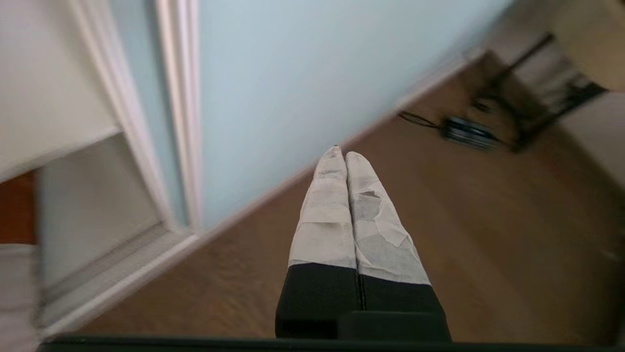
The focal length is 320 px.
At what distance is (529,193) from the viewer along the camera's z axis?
4.642ft

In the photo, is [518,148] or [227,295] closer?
[227,295]

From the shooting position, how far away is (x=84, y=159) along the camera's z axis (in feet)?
2.738

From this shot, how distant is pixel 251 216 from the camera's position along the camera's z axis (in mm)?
979

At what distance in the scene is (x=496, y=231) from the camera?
1263 millimetres

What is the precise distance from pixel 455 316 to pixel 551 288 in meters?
0.493

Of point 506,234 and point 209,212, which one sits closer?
point 209,212

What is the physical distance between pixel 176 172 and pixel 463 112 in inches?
56.06

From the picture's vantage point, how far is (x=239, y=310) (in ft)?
2.815

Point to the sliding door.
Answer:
(58, 78)

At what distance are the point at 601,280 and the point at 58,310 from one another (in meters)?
1.857

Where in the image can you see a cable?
(516, 117)

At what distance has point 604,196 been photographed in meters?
1.494

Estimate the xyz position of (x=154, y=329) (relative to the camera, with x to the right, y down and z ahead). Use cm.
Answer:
(-39.8, 38.0, 77.8)

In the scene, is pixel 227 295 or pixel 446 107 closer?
pixel 227 295

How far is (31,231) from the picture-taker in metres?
0.653

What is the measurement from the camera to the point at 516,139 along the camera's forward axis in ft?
5.006

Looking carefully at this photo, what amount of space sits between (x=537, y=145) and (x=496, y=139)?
0.245 m

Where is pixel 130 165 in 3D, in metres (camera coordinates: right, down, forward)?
(-0.504, -0.034, 0.858)
